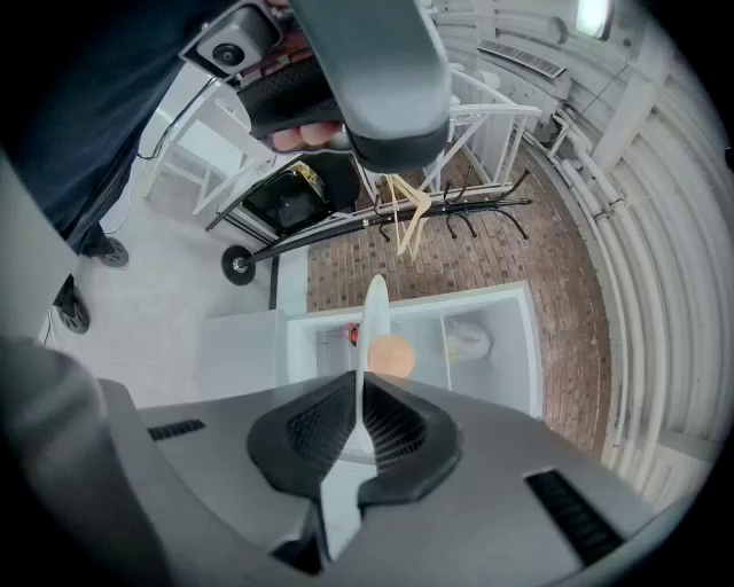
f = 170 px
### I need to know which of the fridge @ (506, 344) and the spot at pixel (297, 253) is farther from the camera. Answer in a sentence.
Comparing how far the fridge @ (506, 344) and the spot at pixel (297, 253) are from the camera, the farther is the spot at pixel (297, 253).

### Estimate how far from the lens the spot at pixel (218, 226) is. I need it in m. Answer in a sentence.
The spot at pixel (218, 226) is at a depth of 0.973 metres.

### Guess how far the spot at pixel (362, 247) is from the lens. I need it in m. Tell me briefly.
The spot at pixel (362, 247) sits 1.264 metres from the camera.

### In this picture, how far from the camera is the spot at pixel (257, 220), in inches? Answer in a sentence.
Relative to the camera, the spot at pixel (257, 220) sits at a depth of 45.6 inches.

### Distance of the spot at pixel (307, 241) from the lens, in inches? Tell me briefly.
The depth of the spot at pixel (307, 241) is 35.8 inches.

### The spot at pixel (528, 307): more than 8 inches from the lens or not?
yes

